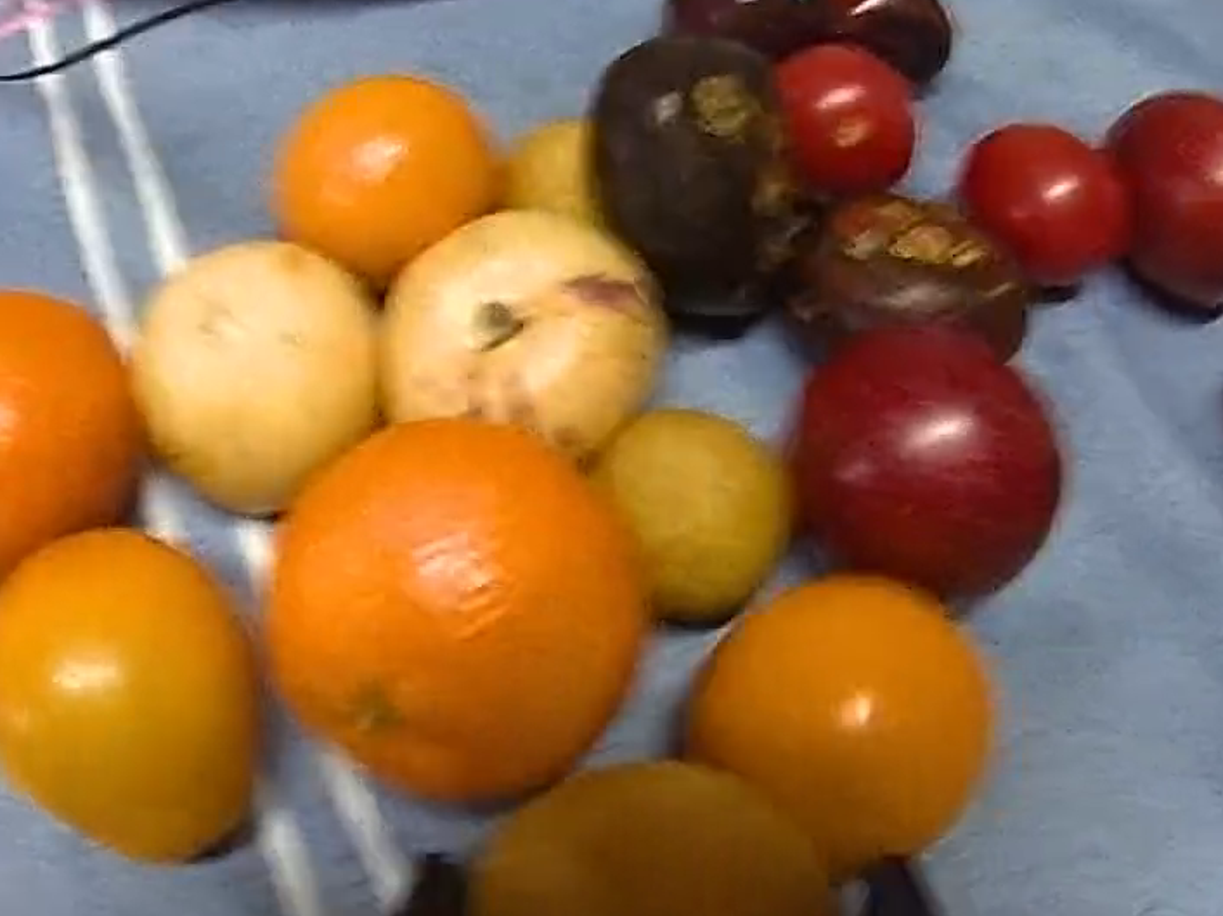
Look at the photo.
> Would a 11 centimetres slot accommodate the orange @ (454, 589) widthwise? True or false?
true
